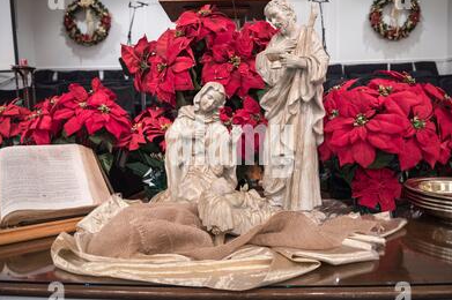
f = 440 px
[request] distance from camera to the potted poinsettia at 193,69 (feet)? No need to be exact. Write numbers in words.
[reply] six feet
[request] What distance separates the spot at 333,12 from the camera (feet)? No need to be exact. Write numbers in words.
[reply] fifteen feet
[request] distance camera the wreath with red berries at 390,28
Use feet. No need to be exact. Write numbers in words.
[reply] sixteen feet
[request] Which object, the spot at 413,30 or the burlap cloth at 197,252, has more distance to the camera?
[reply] the spot at 413,30
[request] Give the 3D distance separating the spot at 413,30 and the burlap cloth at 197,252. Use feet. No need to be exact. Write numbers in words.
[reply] fifteen feet
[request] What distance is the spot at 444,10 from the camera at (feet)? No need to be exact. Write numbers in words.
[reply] sixteen feet
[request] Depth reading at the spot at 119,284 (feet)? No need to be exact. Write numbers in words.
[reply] four feet
